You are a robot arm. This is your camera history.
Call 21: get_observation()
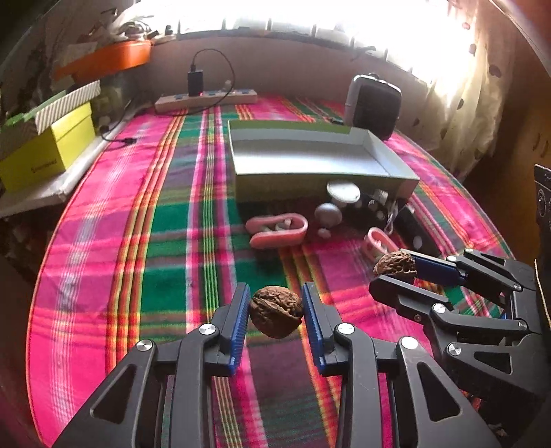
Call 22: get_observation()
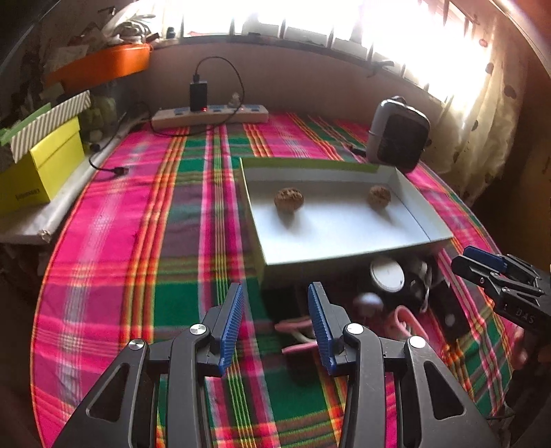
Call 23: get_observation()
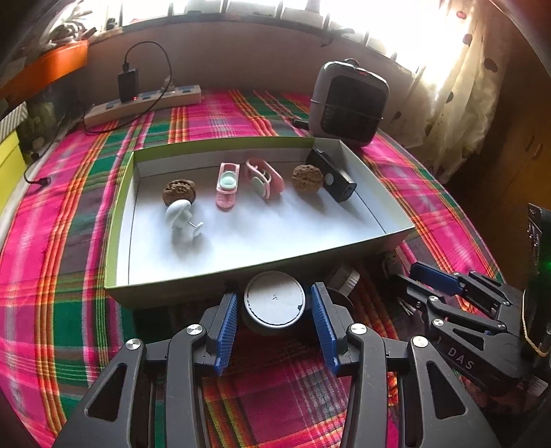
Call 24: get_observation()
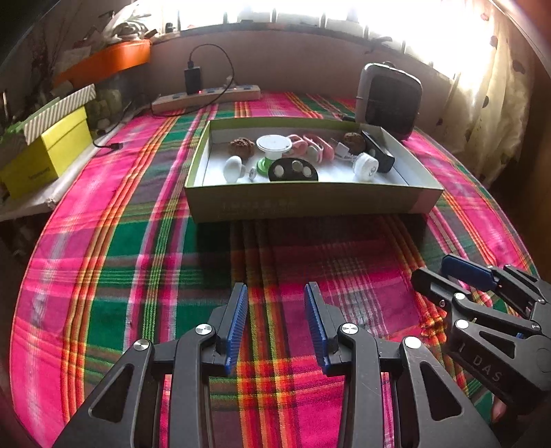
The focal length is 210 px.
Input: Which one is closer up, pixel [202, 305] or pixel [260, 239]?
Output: pixel [202, 305]
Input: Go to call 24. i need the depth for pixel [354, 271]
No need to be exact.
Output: 14 centimetres
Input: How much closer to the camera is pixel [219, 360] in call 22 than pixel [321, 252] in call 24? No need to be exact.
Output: 9 centimetres
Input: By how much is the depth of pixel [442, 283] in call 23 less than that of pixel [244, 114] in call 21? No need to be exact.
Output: 24 centimetres
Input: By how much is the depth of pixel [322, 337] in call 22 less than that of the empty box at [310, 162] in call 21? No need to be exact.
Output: 19 centimetres
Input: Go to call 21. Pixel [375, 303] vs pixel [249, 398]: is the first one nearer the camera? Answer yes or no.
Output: no
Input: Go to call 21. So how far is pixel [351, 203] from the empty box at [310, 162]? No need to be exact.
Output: 12 centimetres
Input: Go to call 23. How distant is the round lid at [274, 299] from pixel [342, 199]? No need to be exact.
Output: 14 centimetres
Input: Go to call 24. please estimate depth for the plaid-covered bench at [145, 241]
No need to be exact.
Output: 15 centimetres
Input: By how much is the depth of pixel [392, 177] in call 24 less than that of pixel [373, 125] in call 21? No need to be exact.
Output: 14 centimetres
